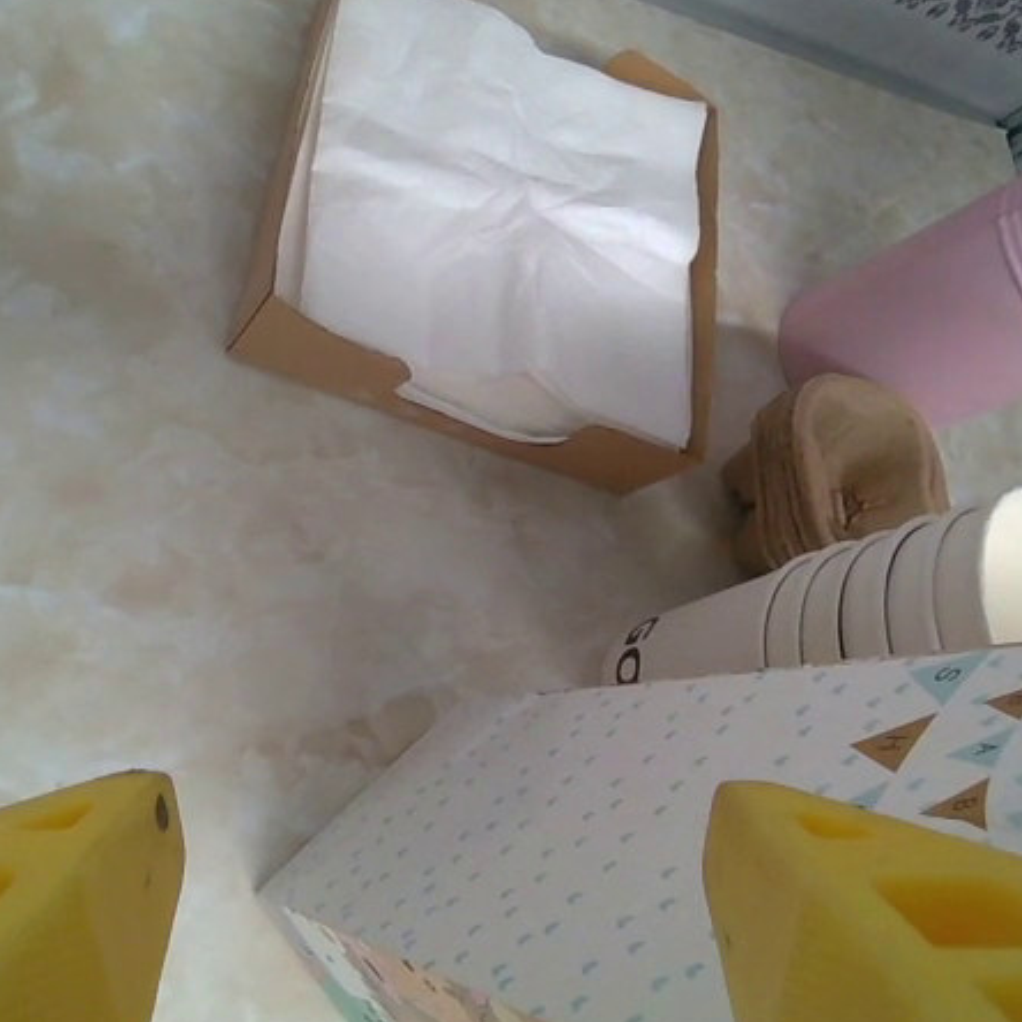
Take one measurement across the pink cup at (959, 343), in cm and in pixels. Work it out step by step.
Real size ≈ 9.9 cm
Edges: (905, 241), (994, 407)
Size in the image = √((994 − 905)² + (407 − 241)²) = 188 px
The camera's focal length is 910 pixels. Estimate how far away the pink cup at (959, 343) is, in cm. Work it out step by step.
Depth = focal length × real size / size in the image = 910 × 9.9 / 188 = 47.9 cm
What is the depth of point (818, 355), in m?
0.513
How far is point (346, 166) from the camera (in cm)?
37.4
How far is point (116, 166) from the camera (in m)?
0.372
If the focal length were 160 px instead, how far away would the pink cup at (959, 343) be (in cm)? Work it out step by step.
Depth = focal length × real size / size in the image = 160 × 9.9 / 188 = 8.4 cm
